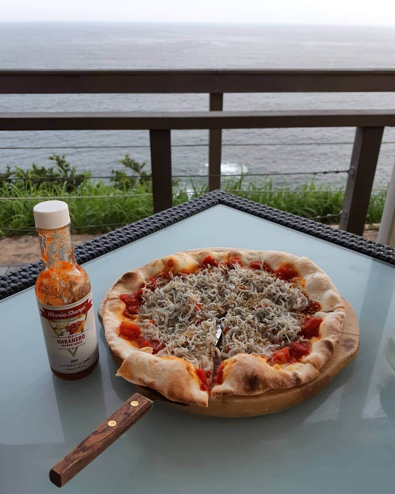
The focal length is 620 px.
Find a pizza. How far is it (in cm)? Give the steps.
Pixel: (247, 313)
Edges: (105, 330), (344, 317)
Size in pixels = sqrt((344 - 105)**2 + (330 - 317)**2) = 239 px
Real size ~ 25.4 cm
Distance = focal length * real size / size in pixels = 620 * 25.4 / 239 = 65.9 cm
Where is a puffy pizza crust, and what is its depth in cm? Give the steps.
Pixel: (236, 365)
Edges: (108, 341), (343, 320)
Size in pixels = sqrt((343 - 108)**2 + (341 - 320)**2) = 236 px
Real size ~ 22.8 cm
Distance = focal length * real size / size in pixels = 620 * 22.8 / 236 = 59.9 cm
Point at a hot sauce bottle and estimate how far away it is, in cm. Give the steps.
Pixel: (64, 297)
Edges: (49, 200), (76, 378)
Size in pixels = sqrt((76 - 49)**2 + (378 - 200)**2) = 180 px
Real size ~ 16.4 cm
Distance = focal length * real size / size in pixels = 620 * 16.4 / 180 = 56.5 cm
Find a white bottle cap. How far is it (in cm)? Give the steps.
Pixel: (51, 214)
Edges: (34, 216), (68, 214)
Size in pixels = sqrt((68 - 34)**2 + (216 - 214)**2) = 34 px
Real size ~ 2.9 cm
Distance = focal length * real size / size in pixels = 620 * 2.9 / 34 = 52.9 cm
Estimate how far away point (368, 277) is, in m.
0.79
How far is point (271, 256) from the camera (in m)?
0.78
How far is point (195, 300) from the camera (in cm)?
67.2
